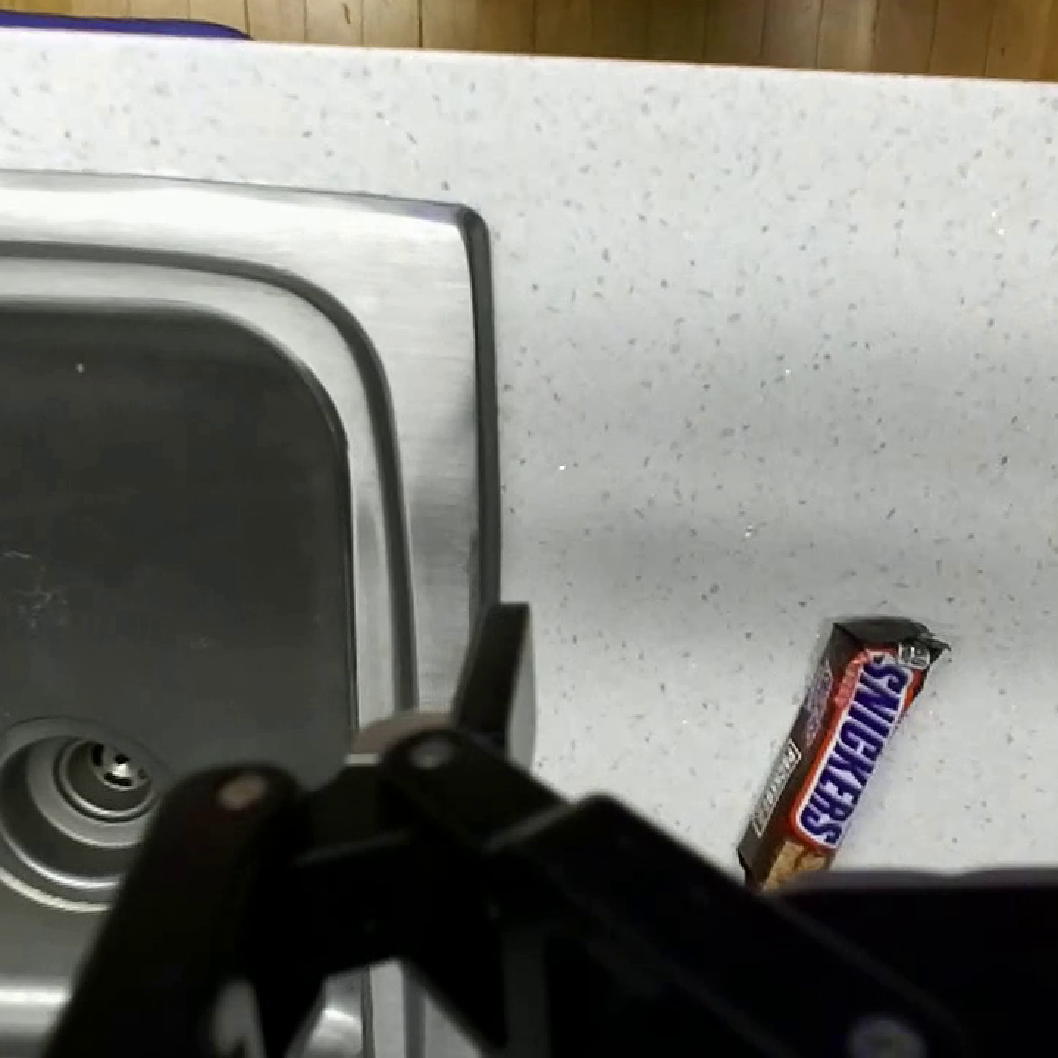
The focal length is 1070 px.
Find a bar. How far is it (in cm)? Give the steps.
Location: (847, 741)
Opposite edges: (792, 730), (873, 774)
Size in the image = √((873 − 792)² + (774 − 730)²) = 92 px
True size ≈ 3.1 cm
Distance = focal length × true size ÷ size in the image = 1070 × 3.1 ÷ 92 = 36.1 cm
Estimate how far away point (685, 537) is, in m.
0.361
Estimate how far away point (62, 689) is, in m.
0.525
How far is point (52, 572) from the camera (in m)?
0.502
